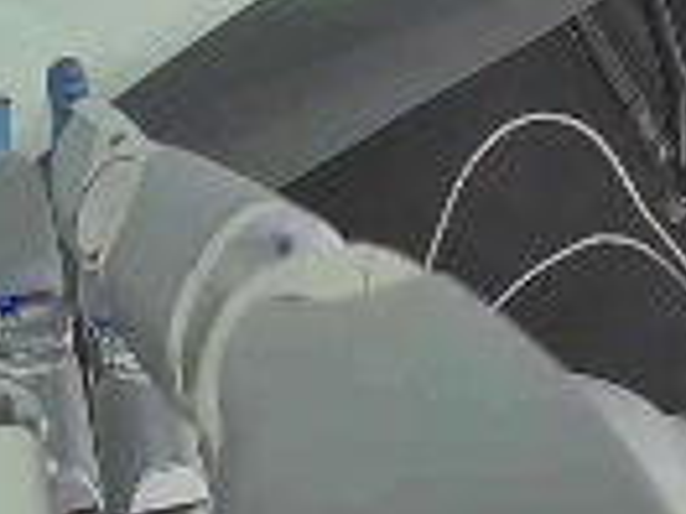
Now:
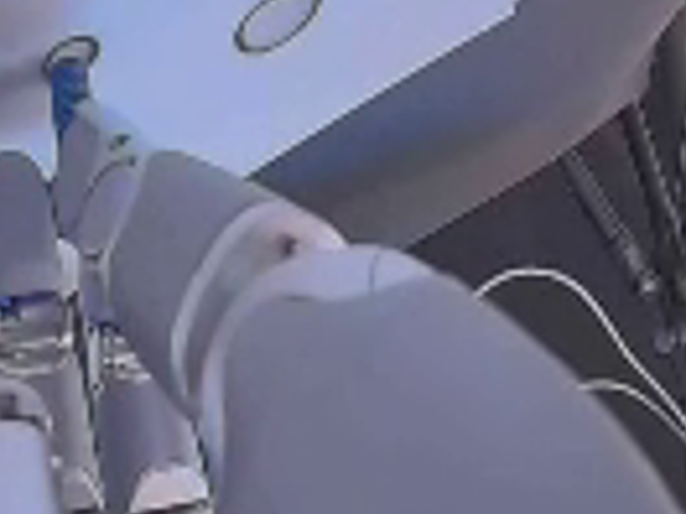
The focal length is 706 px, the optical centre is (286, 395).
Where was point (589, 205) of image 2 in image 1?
[604, 70]
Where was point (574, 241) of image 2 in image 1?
[588, 97]
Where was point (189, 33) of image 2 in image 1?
out of view
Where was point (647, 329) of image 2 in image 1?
[659, 192]
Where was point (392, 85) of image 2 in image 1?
out of view
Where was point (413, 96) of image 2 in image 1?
out of view
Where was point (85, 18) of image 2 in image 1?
out of view
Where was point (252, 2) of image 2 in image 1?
out of view
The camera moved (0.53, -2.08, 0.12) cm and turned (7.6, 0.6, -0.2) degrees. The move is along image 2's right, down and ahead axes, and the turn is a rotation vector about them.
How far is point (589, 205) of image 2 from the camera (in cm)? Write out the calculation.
In image 1: (604, 70)
Lens distortion: too large to triangulate
Depth ~ 65.5 cm
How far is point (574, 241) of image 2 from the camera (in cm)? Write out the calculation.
In image 1: (588, 97)
Lens distortion: too large to triangulate
Depth ~ 66.2 cm
